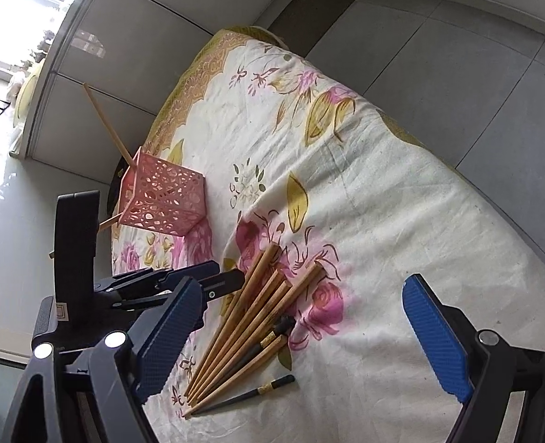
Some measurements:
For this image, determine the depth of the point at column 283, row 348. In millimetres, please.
Somewhere near 219 mm.
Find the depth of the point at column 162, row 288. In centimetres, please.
Estimated at 23.8 cm.
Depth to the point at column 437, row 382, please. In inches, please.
Roughly 5.0 in from the viewpoint.
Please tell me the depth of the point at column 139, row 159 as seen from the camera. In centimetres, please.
The point at column 139, row 159 sits about 31.7 cm away.
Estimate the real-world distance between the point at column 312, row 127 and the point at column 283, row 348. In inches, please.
Somewhere around 7.6 in.
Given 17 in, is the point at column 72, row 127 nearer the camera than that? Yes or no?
No
